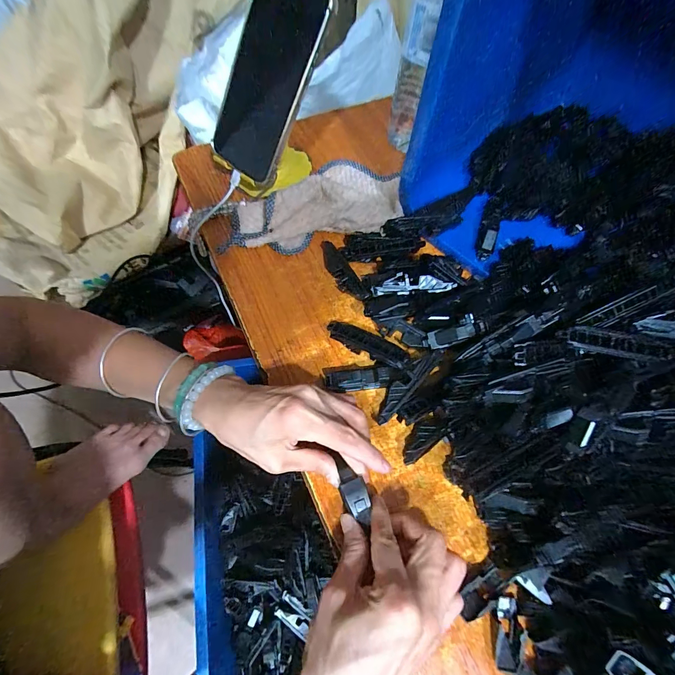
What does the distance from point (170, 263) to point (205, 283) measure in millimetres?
84

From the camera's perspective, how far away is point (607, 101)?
0.419 m

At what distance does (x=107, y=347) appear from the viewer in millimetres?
285

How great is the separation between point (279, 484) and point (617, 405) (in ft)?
1.654

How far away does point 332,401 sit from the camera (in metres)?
0.260

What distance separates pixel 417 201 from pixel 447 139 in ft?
0.213

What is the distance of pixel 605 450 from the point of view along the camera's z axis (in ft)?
0.820

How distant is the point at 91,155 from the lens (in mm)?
690

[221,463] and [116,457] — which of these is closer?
[116,457]

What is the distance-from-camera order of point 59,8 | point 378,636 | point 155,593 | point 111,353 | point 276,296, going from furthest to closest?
point 155,593, point 59,8, point 276,296, point 111,353, point 378,636

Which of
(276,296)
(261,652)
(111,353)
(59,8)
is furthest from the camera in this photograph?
(59,8)

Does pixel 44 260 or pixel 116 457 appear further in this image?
pixel 44 260

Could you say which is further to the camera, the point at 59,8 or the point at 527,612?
the point at 59,8

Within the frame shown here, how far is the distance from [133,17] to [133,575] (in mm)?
928

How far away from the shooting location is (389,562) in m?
0.210

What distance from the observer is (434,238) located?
1.200ft

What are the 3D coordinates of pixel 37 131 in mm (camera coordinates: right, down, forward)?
(-582, -399, 666)

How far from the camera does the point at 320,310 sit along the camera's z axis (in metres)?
0.342

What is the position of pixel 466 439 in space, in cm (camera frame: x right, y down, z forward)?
(9.9, 7.8, 26.3)

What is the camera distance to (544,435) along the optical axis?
9.74 inches

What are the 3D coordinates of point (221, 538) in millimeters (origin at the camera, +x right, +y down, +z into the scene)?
(-186, 324, 553)

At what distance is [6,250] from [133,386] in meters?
0.646

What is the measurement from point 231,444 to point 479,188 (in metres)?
0.364
